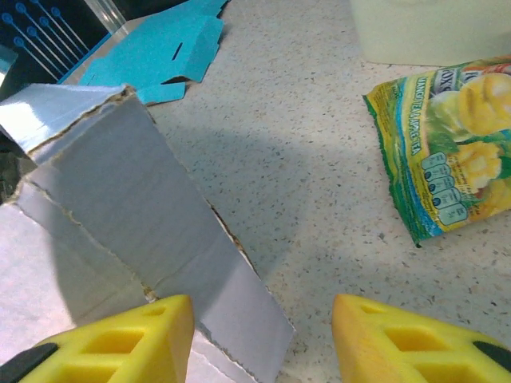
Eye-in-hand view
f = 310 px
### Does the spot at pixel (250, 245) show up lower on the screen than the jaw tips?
no

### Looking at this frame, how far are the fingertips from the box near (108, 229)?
49 mm

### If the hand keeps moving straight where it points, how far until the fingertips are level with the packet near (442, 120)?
113 mm

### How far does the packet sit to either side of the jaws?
106 mm right

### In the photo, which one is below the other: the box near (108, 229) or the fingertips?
the fingertips

